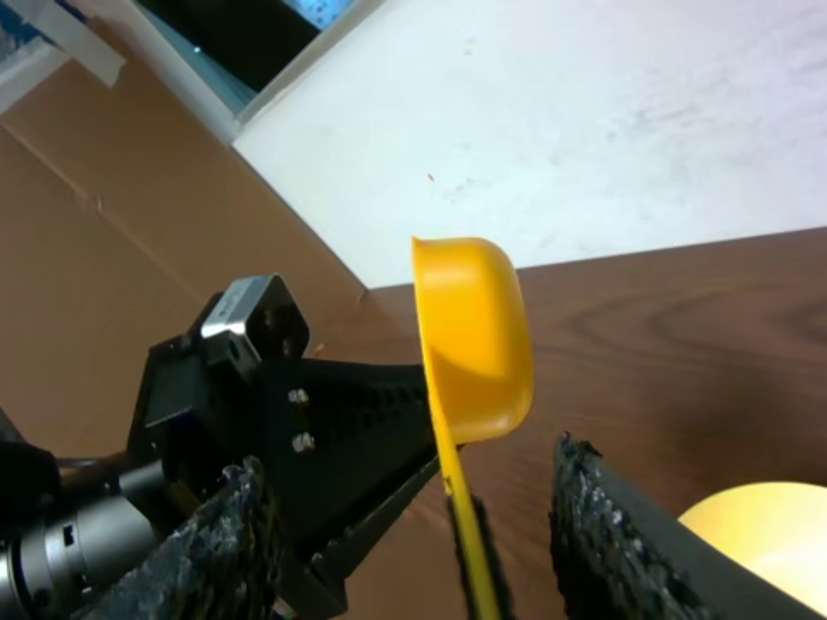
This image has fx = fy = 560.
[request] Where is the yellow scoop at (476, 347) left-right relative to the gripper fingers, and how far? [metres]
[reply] From here, 0.022 metres to the right.
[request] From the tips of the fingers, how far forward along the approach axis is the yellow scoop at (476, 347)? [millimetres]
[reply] Approx. 60 millimetres.
